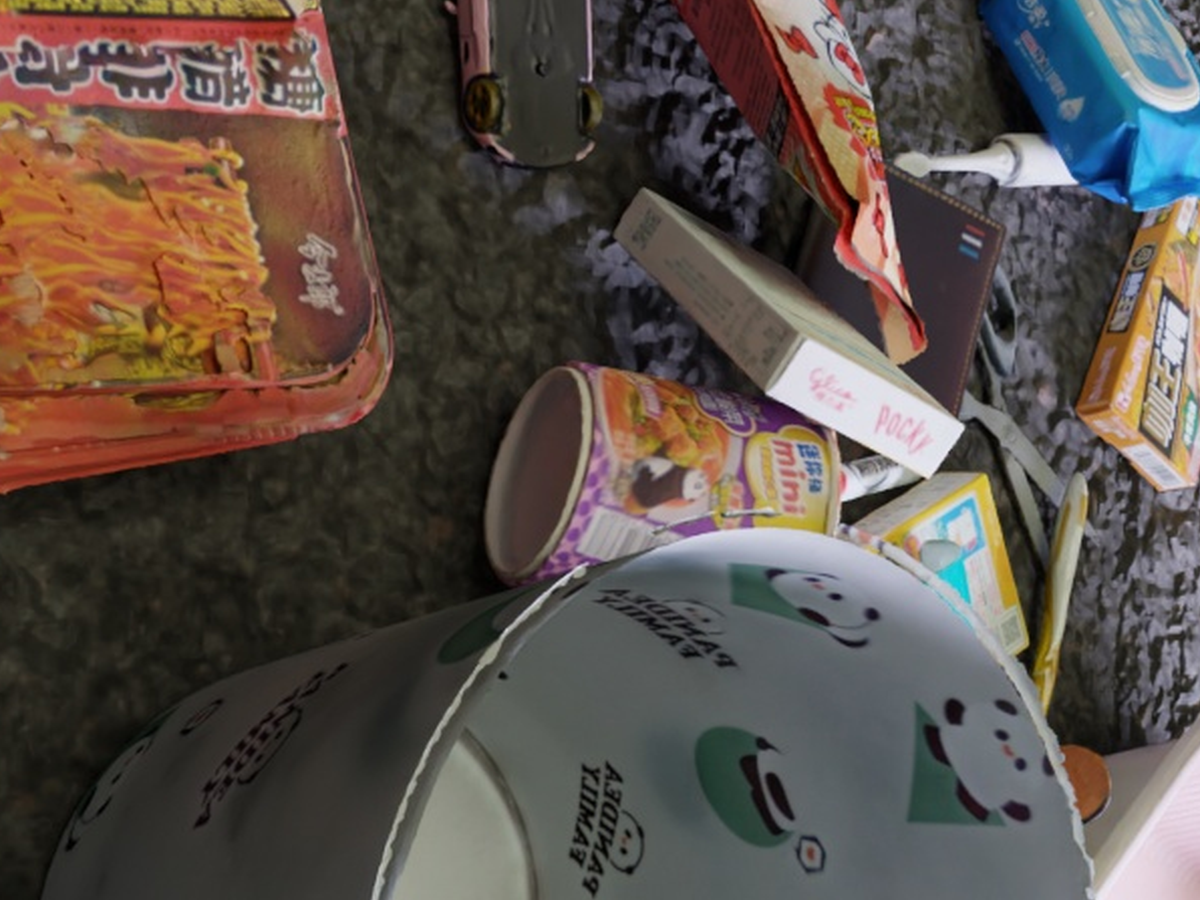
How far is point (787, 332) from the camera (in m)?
0.698
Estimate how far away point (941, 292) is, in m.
0.815
